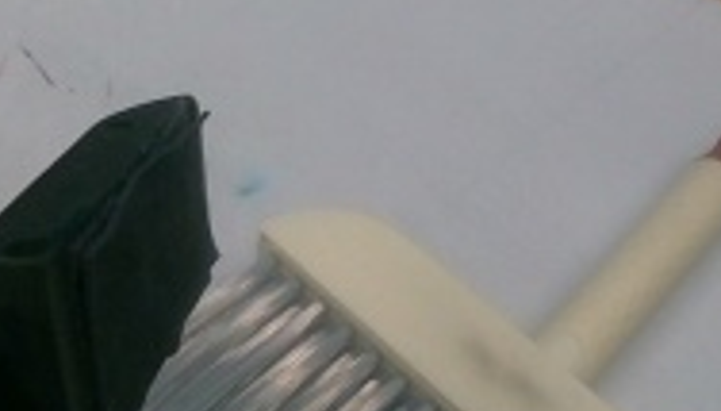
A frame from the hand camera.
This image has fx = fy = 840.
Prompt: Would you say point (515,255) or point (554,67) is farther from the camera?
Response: point (554,67)

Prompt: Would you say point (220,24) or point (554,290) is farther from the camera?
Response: point (220,24)

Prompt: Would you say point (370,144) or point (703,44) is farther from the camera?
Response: point (703,44)

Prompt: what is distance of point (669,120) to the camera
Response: 33.0 cm

